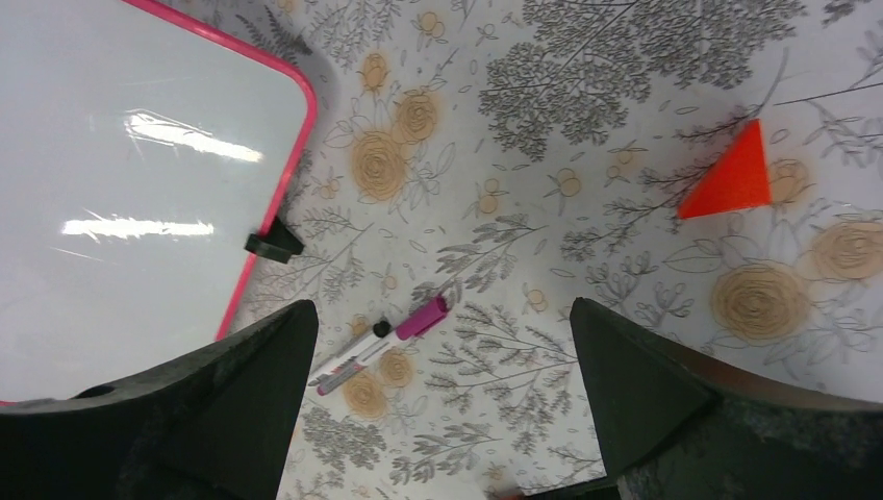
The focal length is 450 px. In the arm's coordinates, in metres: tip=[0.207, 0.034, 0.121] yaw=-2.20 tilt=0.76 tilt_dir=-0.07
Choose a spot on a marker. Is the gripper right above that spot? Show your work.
Marker: at (430, 313)
Spot straight below the gripper: (542, 240)
Offset right in the picture ≈ -0.066 m
Offset up in the picture ≈ -0.050 m
Picture right, in the arm's axes = (cos(yaw), sin(yaw)) = (cos(-2.20), sin(-2.20)) = (-0.589, -0.808)
Picture up, in the arm's axes = (-sin(yaw), cos(yaw)) = (0.808, -0.589)
Move = offset right × picture right + offset up × picture up = -0.066 × (-0.589, -0.808) + (-0.050) × (0.808, -0.589) = (-0.002, 0.083) m
New position = tip + move = (0.207, 0.034) + (-0.002, 0.083) = (0.205, 0.117) m
Length of the move = √((-0.002)² + 0.083²) = 0.083 m
Lined up (within 0.02 m)? 0.083 ≥ 0.02, so no
